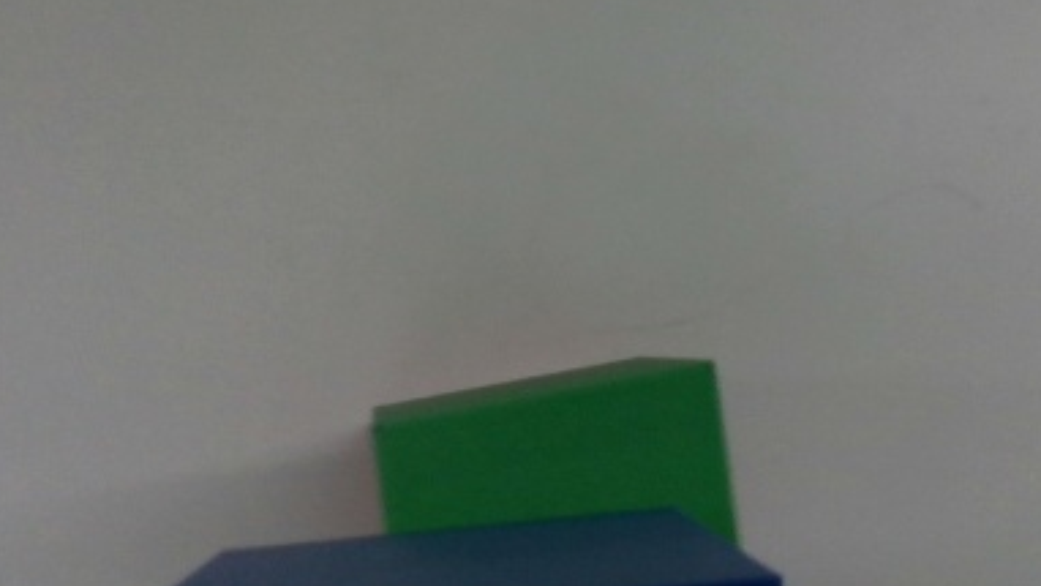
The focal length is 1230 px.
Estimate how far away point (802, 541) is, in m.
0.271
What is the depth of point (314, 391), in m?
0.262
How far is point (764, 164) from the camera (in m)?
0.266
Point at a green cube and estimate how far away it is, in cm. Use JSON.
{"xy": [551, 451], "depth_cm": 22.0}
